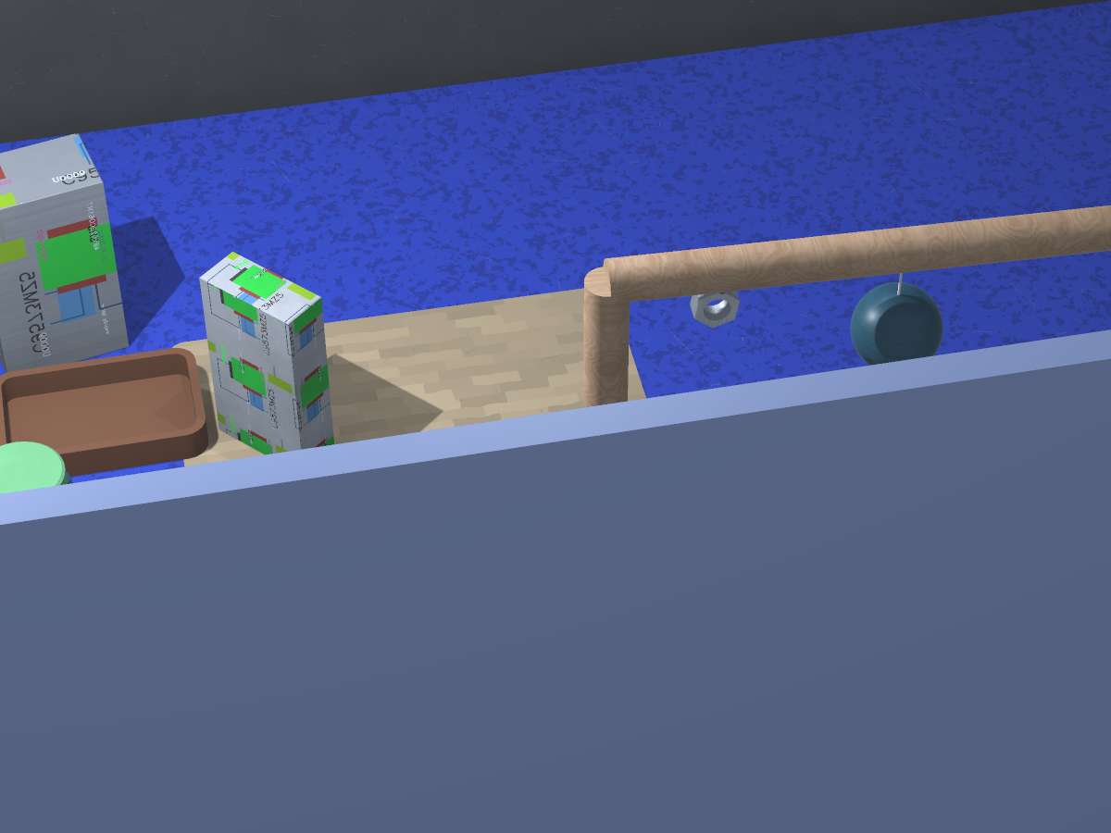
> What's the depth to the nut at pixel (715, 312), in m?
1.60 meters.
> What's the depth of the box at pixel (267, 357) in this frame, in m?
1.96 meters.
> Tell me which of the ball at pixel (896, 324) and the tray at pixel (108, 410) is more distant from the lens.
The tray.
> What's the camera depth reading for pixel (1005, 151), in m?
2.31 meters.
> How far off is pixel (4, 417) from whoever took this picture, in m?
2.04 meters.
